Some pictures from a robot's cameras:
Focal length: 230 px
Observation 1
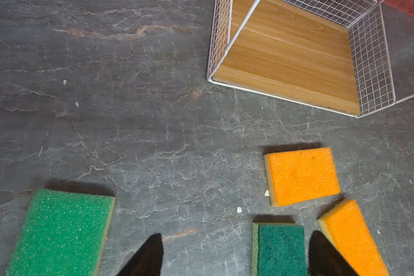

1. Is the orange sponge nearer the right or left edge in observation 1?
Right.
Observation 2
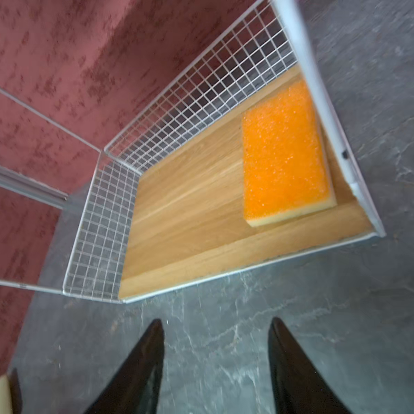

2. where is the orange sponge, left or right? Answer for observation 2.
Right.
